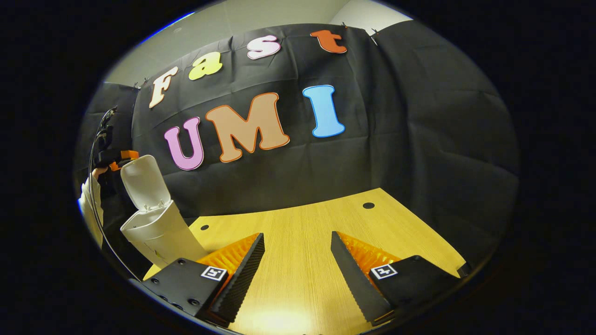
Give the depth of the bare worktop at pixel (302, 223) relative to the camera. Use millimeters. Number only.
647
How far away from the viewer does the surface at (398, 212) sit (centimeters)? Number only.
53.9
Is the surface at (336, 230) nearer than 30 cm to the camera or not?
no
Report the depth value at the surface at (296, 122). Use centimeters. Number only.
67.3
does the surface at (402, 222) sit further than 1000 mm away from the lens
no
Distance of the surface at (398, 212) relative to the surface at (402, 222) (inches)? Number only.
2.9
